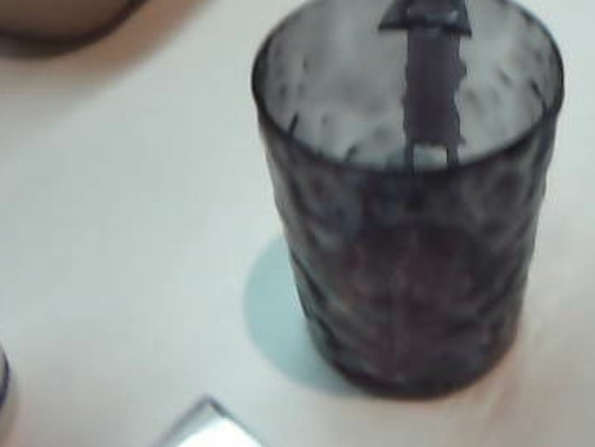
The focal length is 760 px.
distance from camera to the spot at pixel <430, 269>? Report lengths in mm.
Approx. 185 millimetres.

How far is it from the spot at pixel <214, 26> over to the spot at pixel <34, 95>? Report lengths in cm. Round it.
Approx. 9 centimetres.

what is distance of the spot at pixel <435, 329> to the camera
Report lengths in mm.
Approx. 205 millimetres.

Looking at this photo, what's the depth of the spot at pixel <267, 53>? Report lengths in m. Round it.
Approx. 0.19 metres.

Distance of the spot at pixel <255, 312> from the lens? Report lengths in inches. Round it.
Approx. 10 inches.

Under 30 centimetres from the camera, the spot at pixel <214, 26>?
No.

